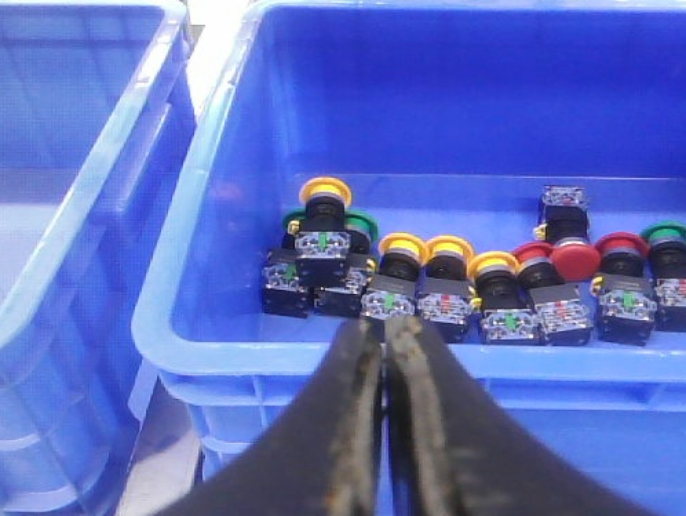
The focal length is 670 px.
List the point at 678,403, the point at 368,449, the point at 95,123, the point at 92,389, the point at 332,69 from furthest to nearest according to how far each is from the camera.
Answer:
the point at 95,123
the point at 332,69
the point at 92,389
the point at 678,403
the point at 368,449

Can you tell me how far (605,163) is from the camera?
0.569 meters

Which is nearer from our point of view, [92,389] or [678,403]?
[678,403]

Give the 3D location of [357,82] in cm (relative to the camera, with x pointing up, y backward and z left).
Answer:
(13.9, -52.7, -1.1)

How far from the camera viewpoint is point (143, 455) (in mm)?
401

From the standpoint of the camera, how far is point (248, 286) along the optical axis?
0.448 m

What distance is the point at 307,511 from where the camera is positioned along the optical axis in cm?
6.3

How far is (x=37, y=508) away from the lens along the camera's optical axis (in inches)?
14.35

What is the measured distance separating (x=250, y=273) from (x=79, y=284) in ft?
0.421

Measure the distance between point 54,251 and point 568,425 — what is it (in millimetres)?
244

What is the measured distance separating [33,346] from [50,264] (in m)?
0.036

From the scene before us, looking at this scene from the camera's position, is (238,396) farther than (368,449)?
Yes

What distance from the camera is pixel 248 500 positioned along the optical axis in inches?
2.54

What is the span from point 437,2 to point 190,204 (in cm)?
26.2

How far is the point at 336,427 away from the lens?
8.1 cm

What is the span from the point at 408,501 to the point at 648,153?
0.548 meters

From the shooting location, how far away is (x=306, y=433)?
0.080 m

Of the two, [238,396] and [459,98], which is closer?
[238,396]

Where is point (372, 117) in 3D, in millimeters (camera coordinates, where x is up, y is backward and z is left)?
(115, -550, -24)

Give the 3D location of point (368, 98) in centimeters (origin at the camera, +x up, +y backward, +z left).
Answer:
(12.8, -53.7, -2.0)

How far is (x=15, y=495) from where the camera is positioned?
0.365 meters

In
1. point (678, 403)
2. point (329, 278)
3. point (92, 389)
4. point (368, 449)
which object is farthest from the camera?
point (329, 278)

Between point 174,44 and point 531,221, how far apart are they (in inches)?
12.04
